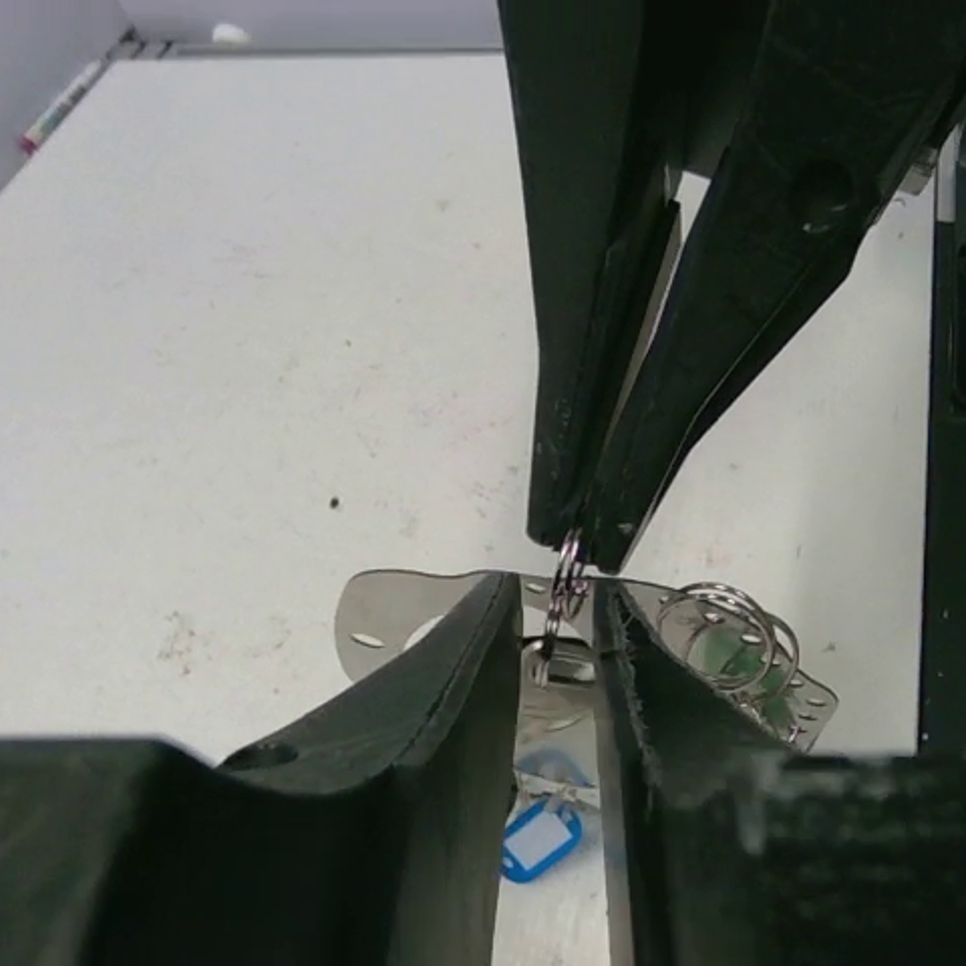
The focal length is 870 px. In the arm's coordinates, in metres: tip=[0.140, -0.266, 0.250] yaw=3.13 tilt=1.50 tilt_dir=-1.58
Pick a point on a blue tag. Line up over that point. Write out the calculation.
Blue tag: at (544, 834)
Where the gripper would land: (660, 885)
Offset right in the image ≈ -0.046 m
Offset up in the image ≈ 0.020 m
Image right, in the arm's axes = (cos(yaw), sin(yaw)) = (cos(3.13), sin(3.13)) = (-1.000, 0.012)
Image up, in the arm's axes = (-sin(yaw), cos(yaw)) = (-0.012, -1.000)
Move = offset right × image right + offset up × image up = -0.046 × (-1.000, 0.012) + 0.020 × (-0.012, -1.000) = (0.046, -0.021) m
Target = tip + move = (0.140, -0.266) + (0.046, -0.021) = (0.186, -0.287) m
Distance to move = √(0.046² + (-0.021)²) = 0.051 m
Lined up before the move (within 0.02 m)? 0.051 ≥ 0.02, so no
